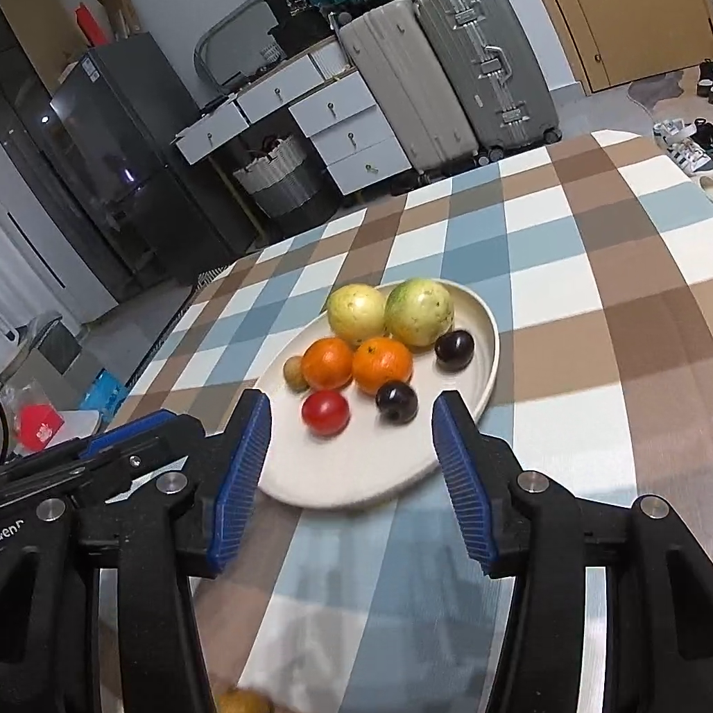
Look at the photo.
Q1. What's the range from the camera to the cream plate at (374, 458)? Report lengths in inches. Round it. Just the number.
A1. 10

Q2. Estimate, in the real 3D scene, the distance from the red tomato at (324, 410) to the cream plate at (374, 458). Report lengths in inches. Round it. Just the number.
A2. 2

